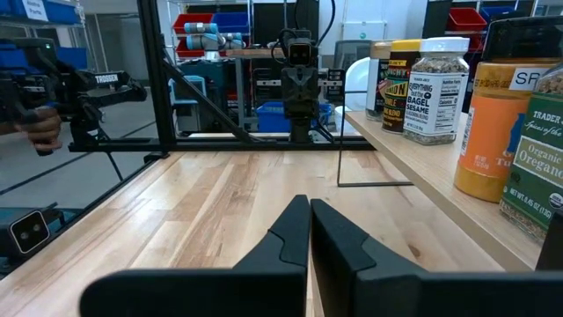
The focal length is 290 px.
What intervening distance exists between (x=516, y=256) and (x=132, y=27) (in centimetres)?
530.3

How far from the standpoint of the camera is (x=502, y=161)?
0.579 feet

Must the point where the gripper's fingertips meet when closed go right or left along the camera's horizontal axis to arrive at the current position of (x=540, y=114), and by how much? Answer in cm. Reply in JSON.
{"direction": "right", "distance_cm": 12.0}

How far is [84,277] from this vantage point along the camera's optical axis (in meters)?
0.333

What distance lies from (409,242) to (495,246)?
25.0cm

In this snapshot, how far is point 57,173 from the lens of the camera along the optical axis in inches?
102.02

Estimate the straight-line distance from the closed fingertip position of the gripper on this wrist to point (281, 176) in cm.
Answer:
49.4

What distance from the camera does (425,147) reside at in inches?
11.92

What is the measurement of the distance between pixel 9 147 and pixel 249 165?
13.395 feet

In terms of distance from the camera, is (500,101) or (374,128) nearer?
(500,101)

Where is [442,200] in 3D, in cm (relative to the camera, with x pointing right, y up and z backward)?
(11.3, -2.8, -20.0)

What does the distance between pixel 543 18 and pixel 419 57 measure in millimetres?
160

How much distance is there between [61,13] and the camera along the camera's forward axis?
137.29 inches

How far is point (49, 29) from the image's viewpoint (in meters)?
3.789

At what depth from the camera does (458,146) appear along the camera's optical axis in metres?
0.303

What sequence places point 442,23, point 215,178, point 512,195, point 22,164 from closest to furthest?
1. point 512,195
2. point 215,178
3. point 22,164
4. point 442,23

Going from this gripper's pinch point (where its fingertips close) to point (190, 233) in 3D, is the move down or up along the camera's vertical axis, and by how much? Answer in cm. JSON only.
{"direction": "down", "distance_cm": 8.7}

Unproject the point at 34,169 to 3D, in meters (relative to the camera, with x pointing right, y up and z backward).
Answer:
(-2.319, -0.082, -2.642)

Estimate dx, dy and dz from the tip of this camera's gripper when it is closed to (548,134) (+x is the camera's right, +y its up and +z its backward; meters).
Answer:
(0.120, 0.032, -0.030)

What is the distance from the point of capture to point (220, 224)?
437 millimetres

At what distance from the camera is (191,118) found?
9.249 feet

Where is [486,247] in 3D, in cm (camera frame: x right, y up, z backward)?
(11.4, -4.9, -15.8)

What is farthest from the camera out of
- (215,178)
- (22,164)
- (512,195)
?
(22,164)

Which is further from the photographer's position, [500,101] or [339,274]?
[500,101]

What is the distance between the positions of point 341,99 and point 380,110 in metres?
0.190

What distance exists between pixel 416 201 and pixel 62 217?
0.578 metres

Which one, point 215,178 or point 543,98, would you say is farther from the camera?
point 215,178
